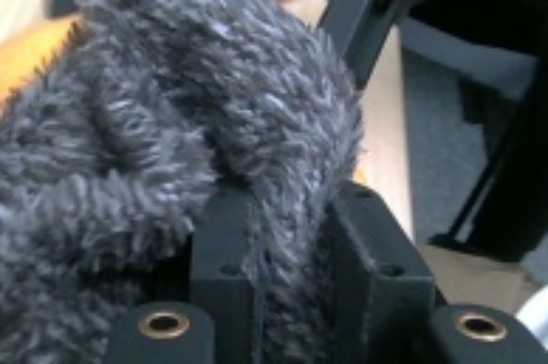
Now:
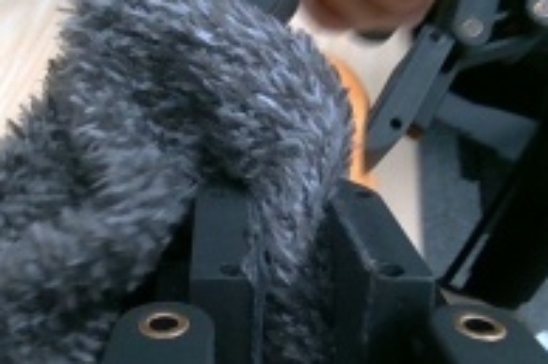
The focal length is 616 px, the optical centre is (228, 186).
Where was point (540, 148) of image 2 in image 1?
[542, 87]
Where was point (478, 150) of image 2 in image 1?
[480, 92]
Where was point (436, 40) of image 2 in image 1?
moved
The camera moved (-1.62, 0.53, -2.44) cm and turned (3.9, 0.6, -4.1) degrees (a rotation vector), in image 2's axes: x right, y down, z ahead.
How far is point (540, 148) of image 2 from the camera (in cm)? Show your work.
In image 1: (542, 87)
Lens distortion: small
With the camera's turn undone = (542, 87) rotated by (-3.9, -0.6, 4.1) degrees = (536, 152)
Parallax in x = 536 - 540 = -4 px, too small to triangulate
Depth by eye ~ 45.6 cm
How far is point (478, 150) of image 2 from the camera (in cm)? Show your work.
In image 1: (480, 92)
Lens distortion: small
With the camera's turn undone = (480, 92) rotated by (-3.9, -0.6, 4.1) degrees = (475, 153)
Parallax in x = 475 - 478 = -3 px, too small to triangulate
Depth by eye ~ 157.3 cm
